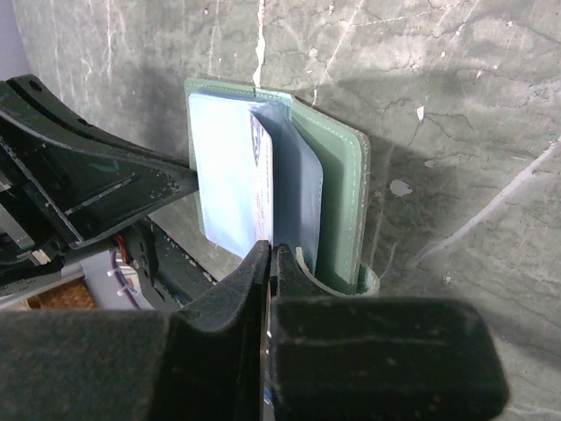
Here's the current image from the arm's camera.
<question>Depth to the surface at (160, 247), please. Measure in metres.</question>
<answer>~0.340 metres</answer>
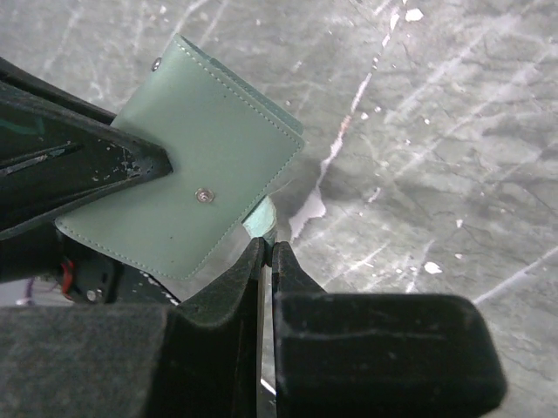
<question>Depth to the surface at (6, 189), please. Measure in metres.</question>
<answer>~0.125 metres</answer>
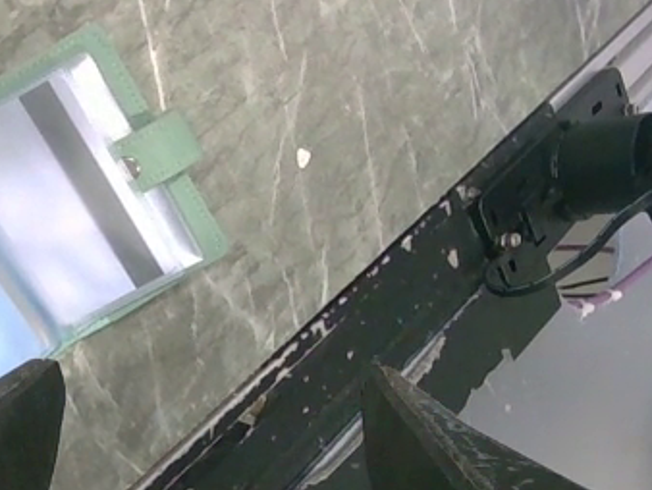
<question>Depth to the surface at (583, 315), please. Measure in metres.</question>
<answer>~0.564 metres</answer>
